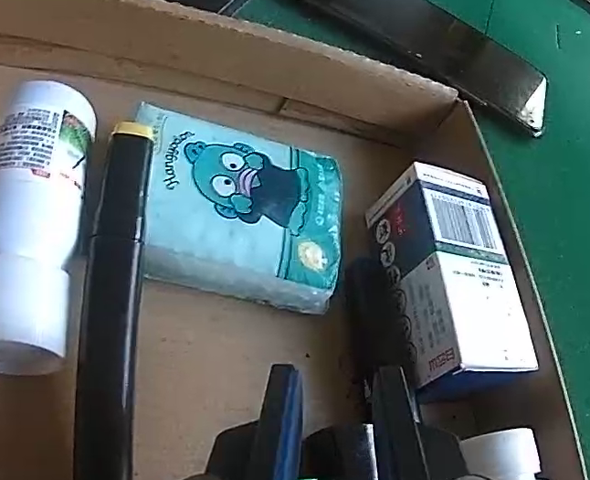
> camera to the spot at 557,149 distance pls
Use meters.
0.297 meters.
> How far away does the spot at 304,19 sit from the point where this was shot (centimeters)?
27.8 centimeters.
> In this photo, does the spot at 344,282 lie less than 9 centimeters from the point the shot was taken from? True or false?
False.
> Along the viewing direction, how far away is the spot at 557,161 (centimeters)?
29.1 centimeters.
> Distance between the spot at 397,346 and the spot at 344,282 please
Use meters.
0.029 meters.
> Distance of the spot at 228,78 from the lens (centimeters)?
20.3 centimeters.
